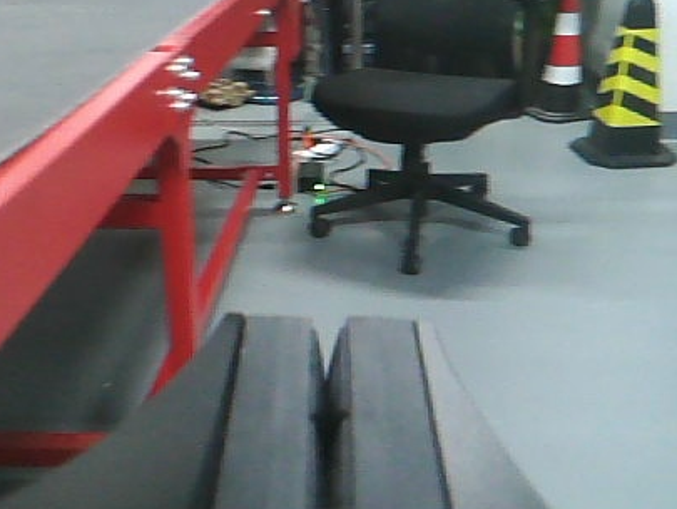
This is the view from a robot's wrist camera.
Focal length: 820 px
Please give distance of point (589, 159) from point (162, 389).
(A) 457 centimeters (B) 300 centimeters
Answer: B
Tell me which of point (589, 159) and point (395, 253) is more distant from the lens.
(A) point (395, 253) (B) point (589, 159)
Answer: B
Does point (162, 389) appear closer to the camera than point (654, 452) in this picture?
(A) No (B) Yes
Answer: B
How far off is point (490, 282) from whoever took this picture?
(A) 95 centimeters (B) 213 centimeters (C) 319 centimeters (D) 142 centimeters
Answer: B
